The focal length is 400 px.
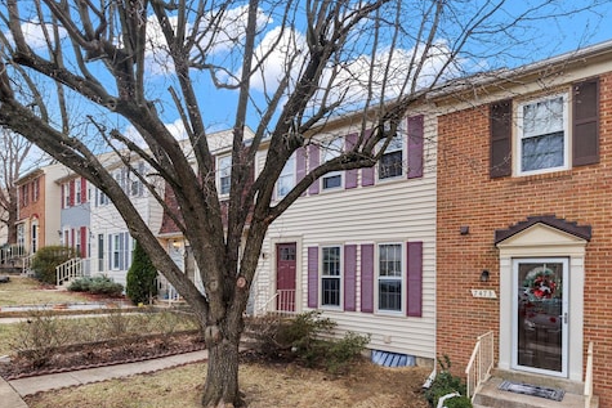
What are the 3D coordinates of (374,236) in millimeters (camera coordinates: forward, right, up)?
(8741, 1538, -733)

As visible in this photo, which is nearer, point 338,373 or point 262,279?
point 338,373

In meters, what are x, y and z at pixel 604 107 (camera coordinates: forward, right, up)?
(5.82, 4.52, 1.45)

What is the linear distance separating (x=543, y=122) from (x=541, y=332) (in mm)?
3449

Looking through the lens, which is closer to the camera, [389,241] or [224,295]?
[224,295]

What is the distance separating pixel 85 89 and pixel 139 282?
1110cm

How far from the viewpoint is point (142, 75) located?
14.7ft

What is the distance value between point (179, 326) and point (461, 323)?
23.4 ft

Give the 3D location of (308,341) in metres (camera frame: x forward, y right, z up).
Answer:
(8.11, 0.06, -2.88)

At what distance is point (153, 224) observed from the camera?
15.7 metres

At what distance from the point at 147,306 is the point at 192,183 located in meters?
9.20

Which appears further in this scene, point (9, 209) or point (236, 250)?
point (9, 209)

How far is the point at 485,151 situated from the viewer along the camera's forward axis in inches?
278

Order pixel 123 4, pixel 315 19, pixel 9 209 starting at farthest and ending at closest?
pixel 9 209 → pixel 315 19 → pixel 123 4

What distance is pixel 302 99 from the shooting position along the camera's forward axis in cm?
556

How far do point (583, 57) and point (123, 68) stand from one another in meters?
6.55

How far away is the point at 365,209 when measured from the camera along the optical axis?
29.5ft

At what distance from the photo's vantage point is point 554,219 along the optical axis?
20.0ft

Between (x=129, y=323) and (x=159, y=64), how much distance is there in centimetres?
695

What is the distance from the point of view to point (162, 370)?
7.39 m

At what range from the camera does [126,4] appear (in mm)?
4718

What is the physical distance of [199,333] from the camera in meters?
10.0

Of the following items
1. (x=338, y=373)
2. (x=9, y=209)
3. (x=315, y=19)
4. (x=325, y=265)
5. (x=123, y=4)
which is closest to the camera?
(x=123, y=4)
